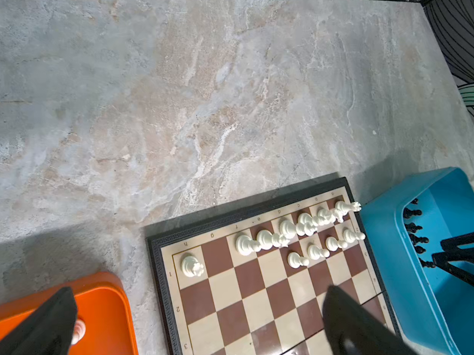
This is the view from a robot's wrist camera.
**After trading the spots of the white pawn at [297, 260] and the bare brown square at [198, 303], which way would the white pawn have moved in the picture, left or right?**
left

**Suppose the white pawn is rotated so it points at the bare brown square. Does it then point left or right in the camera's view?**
left

